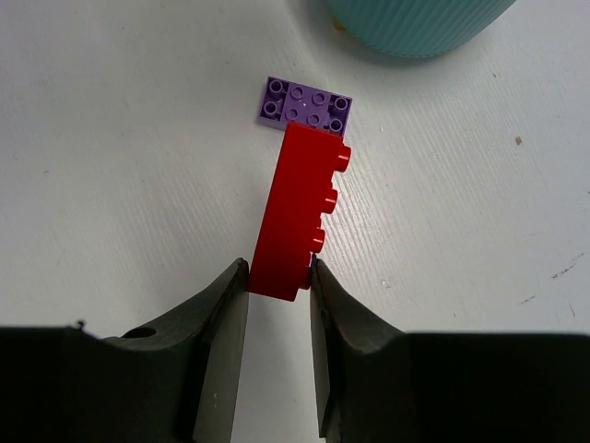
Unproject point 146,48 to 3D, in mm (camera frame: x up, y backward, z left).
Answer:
(136, -273, 114)

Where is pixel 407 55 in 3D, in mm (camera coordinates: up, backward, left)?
(125, -263, -83)

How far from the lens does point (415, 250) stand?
28.2cm

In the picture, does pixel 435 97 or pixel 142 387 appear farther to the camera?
pixel 435 97

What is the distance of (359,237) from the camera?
0.920ft

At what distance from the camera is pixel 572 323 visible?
0.29 metres

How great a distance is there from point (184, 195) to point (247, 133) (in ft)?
0.22

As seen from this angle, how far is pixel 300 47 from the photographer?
279 millimetres

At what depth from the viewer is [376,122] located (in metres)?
0.28

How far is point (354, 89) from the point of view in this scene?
11.04 inches

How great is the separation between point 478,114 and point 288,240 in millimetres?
235

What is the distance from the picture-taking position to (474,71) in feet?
0.94

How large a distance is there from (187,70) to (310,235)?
8.22 inches

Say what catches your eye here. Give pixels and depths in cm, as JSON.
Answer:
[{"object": "red brick", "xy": [300, 216], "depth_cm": 12.7}]

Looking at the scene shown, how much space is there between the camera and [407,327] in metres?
0.28

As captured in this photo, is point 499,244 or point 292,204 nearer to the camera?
point 292,204

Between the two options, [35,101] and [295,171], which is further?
[35,101]

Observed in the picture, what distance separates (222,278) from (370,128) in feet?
0.67
